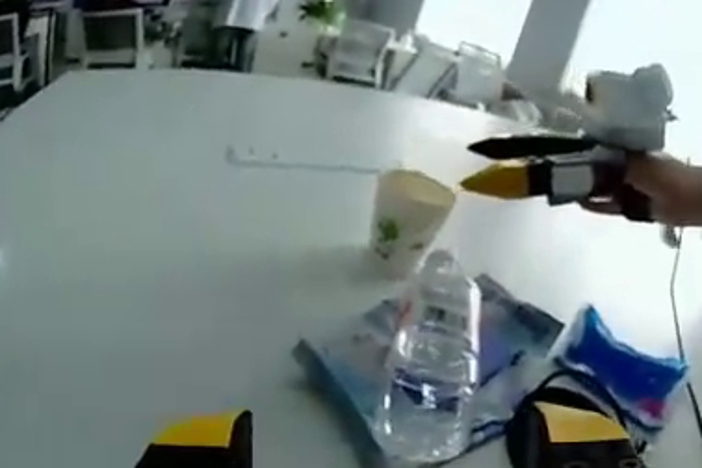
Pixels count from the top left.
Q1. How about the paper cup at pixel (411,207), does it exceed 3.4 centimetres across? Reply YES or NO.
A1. YES

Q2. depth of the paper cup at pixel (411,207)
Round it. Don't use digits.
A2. Thirty-three centimetres

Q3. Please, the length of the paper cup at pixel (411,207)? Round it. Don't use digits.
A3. Ten centimetres

